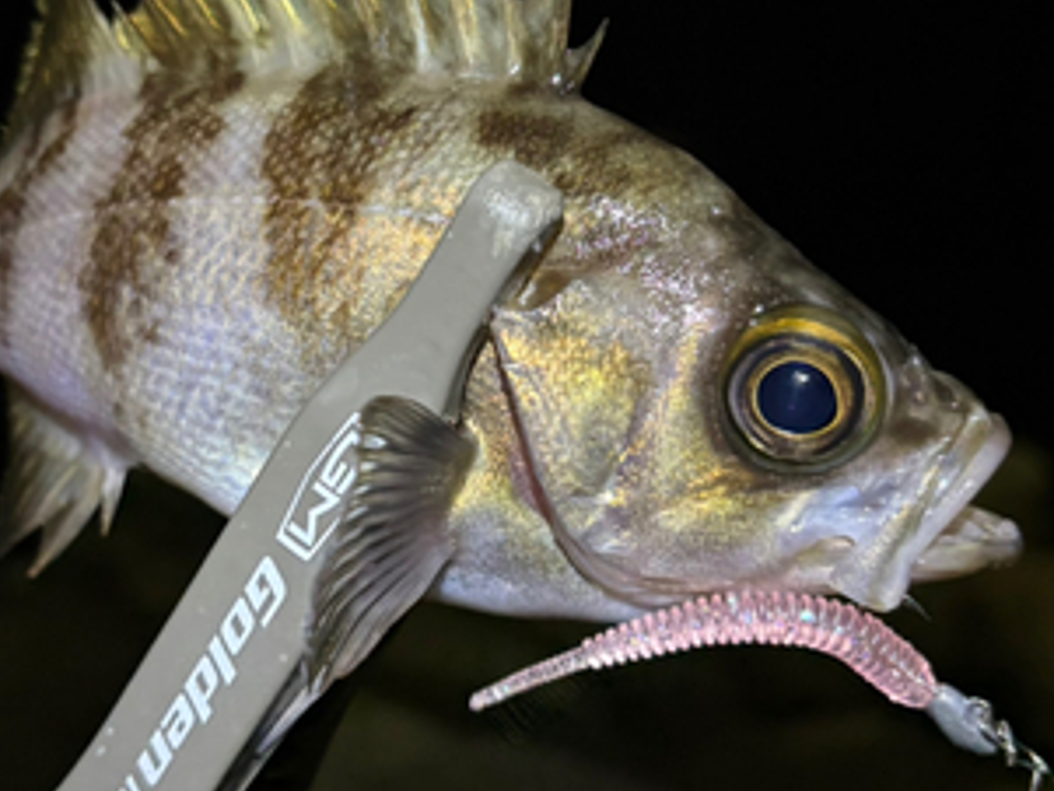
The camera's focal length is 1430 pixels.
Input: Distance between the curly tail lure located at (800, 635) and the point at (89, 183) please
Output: roughly 0.121 metres
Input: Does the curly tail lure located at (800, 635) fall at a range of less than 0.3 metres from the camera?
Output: yes
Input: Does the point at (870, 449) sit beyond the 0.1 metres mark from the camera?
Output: yes
